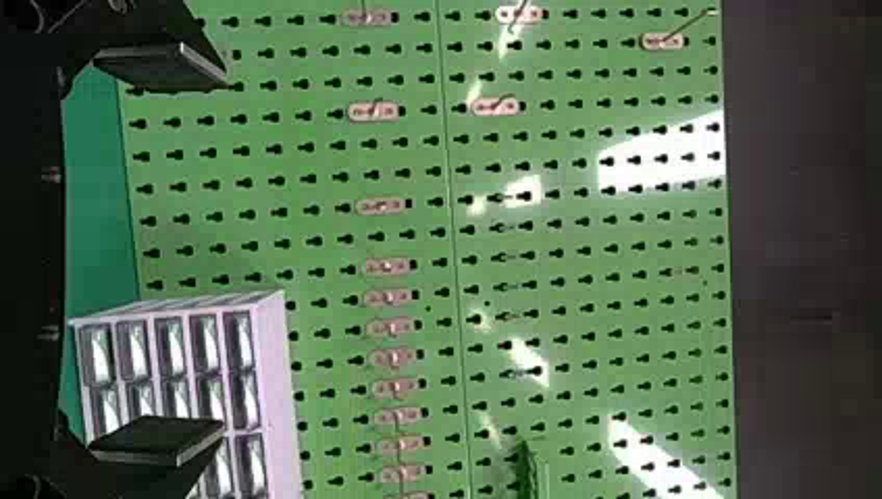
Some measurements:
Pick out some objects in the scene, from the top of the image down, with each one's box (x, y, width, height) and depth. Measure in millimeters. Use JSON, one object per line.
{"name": "green pegboard", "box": [123, 0, 613, 499], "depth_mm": 742}
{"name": "green plastic object", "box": [60, 69, 79, 370], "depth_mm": 604}
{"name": "white drawer organizer", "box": [71, 291, 231, 208], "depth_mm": 553}

